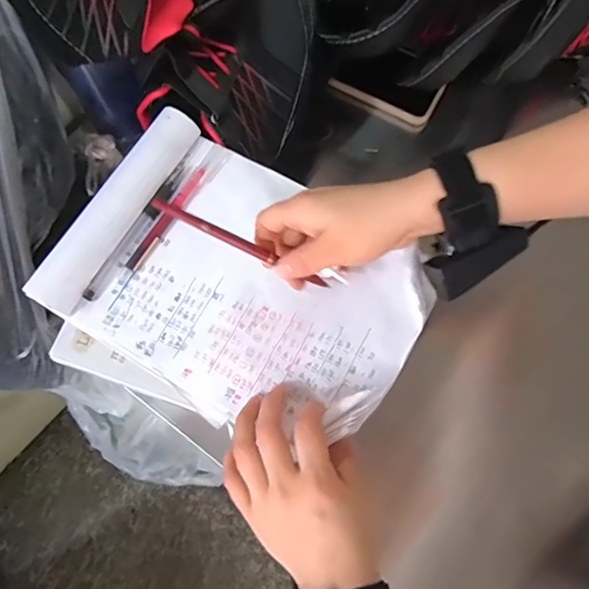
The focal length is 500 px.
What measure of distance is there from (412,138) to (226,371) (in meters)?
0.369

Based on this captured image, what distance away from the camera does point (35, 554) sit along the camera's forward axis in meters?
1.131

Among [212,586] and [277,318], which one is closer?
[277,318]

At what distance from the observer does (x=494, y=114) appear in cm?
58.6

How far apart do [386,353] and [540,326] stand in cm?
39.9

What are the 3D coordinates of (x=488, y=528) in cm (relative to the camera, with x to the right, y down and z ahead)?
(23.8, 28.5, 61.2)

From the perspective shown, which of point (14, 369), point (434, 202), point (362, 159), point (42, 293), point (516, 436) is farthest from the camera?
point (516, 436)

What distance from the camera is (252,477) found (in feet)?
1.085

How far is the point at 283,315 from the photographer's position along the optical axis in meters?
0.398

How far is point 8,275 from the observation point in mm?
431

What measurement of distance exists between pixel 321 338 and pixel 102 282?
182 mm

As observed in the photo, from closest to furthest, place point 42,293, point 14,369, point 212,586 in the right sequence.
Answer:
point 42,293, point 14,369, point 212,586

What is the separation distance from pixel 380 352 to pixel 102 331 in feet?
0.715

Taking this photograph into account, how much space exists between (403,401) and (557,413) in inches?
7.75

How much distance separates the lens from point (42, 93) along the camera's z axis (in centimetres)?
41.7

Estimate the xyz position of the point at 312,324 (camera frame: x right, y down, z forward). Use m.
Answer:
(0.014, 0.024, 0.396)

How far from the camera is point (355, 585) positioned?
31.2 cm

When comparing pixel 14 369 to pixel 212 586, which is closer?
pixel 14 369

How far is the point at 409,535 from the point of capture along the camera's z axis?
2.093ft

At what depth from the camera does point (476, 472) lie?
2.140ft

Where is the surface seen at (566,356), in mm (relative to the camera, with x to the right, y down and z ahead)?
(358, 81, 658)

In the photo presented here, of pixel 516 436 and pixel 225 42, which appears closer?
pixel 225 42

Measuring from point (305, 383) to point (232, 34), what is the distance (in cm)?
31.0
